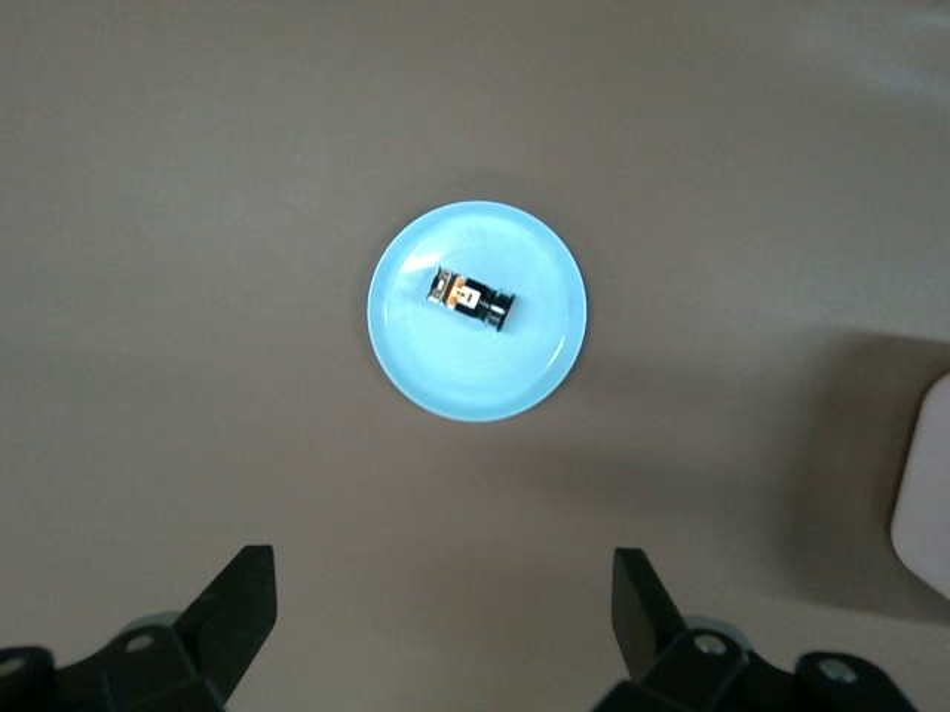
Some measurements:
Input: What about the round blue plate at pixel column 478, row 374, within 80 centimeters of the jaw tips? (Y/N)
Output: Y
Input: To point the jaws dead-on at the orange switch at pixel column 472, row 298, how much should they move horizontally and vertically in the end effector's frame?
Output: Shift 4 millimeters right and 87 millimeters up.
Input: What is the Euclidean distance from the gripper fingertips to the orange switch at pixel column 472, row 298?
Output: 327 millimeters in a straight line.
